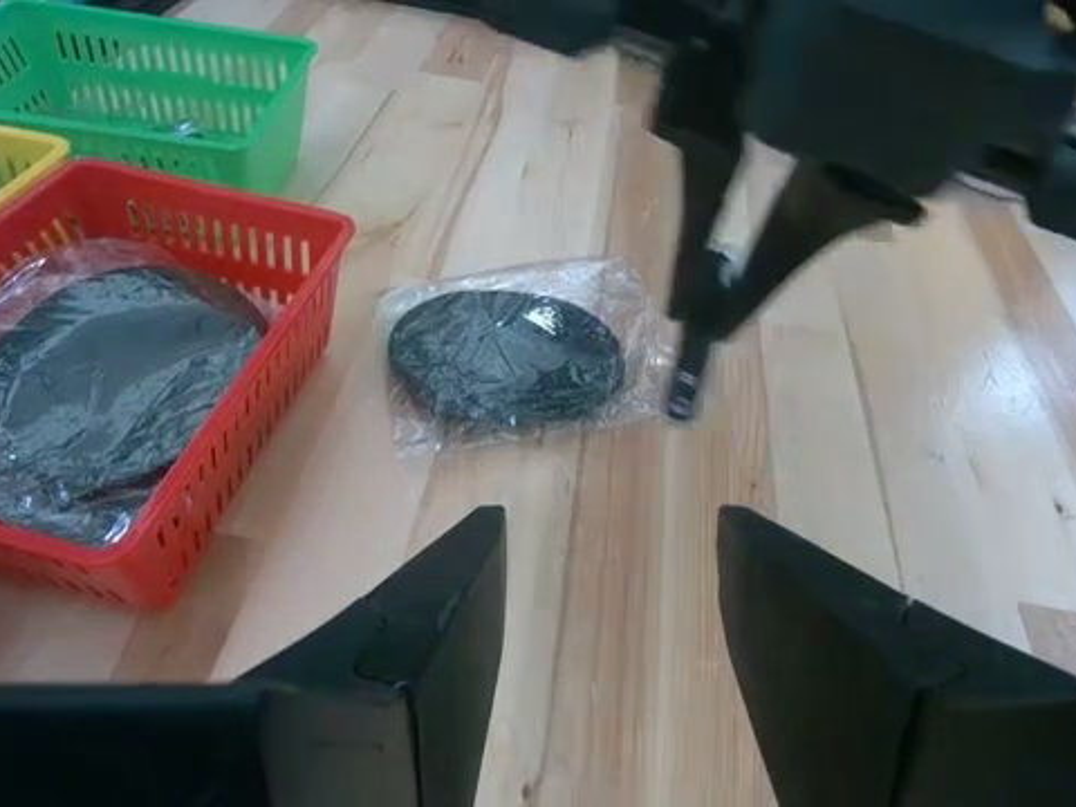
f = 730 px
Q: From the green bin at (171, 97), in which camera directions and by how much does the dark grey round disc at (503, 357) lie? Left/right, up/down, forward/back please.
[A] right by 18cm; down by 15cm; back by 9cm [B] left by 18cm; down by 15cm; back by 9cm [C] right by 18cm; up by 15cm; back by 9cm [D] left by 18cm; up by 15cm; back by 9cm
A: A
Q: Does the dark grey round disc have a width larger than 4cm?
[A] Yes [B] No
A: A
